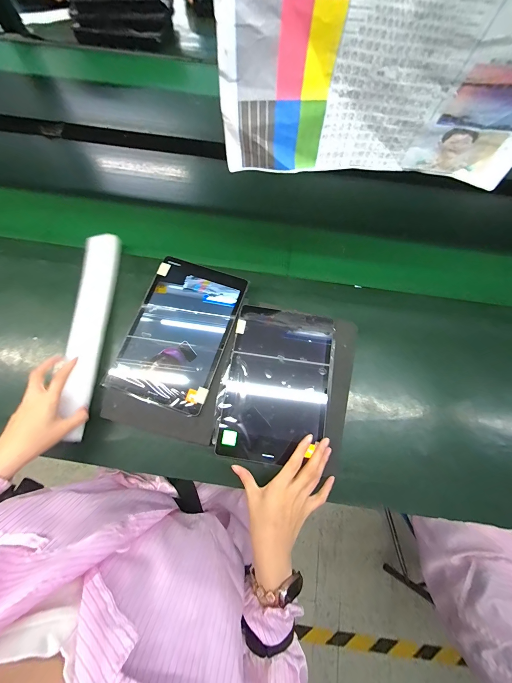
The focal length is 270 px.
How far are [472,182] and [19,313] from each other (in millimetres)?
712

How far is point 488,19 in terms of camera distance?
18.3cm

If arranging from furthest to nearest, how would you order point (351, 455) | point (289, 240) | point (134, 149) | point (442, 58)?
point (134, 149) → point (289, 240) → point (351, 455) → point (442, 58)

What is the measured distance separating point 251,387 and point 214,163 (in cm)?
54.7

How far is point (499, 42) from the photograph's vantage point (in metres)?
0.193

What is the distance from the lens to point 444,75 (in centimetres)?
21.7

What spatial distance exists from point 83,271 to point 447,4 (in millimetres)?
570

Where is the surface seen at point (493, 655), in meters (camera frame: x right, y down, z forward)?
(0.441, 0.583, 0.497)

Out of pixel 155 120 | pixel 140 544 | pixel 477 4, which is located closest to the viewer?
pixel 477 4

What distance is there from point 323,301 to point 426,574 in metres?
0.682

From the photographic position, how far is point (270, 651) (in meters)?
0.291

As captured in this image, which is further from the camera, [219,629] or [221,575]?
[221,575]

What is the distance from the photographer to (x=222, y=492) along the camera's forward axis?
0.537 m

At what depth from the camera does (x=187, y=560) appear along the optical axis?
0.265 meters

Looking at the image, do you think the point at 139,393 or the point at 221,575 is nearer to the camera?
the point at 221,575

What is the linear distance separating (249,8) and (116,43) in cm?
85.6

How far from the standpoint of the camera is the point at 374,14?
0.194 meters

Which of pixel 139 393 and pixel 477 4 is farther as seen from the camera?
pixel 139 393

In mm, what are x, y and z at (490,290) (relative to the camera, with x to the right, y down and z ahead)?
(501, -108, 572)

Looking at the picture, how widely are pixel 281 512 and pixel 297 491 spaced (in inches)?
1.38

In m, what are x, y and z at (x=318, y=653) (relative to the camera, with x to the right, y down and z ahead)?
(0.211, 1.058, 0.910)

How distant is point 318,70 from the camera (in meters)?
0.229

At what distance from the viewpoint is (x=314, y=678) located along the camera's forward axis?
877mm
